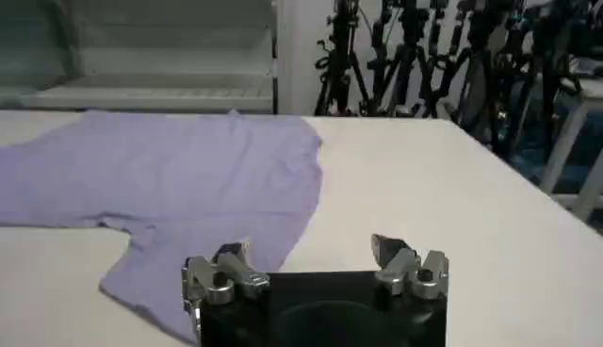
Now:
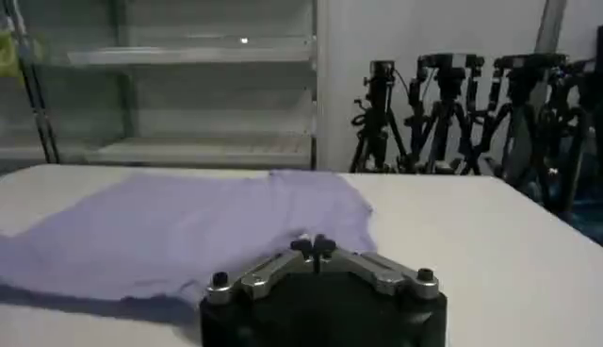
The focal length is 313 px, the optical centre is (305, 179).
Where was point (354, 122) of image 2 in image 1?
[318, 64]
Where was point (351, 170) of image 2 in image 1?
[314, 114]
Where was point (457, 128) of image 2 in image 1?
[418, 73]
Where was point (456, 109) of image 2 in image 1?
[418, 53]
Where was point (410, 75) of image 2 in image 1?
[374, 15]
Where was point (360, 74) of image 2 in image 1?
[323, 13]
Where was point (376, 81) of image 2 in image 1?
[339, 21]
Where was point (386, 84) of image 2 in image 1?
[349, 24]
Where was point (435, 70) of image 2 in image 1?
[400, 10]
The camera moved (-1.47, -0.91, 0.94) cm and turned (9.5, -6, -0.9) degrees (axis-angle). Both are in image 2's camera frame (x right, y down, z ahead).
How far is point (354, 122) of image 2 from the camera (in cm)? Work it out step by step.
Match in image 1: (318, 64)
Lens distortion: small
Corrected for the turn = (318, 64) rotated by (-9.5, 6, 0.9) degrees = (351, 120)
Parallax in x = 351 − 354 = -3 px, too small to triangulate
Depth ≈ 138.4 cm
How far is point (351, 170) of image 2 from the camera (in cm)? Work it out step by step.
Match in image 1: (314, 114)
Lens distortion: small
Corrected for the turn = (314, 114) rotated by (-9.5, 6, 0.9) degrees = (347, 167)
Parallax in x = 347 − 351 = -4 px, too small to triangulate
Depth ≈ 148.1 cm
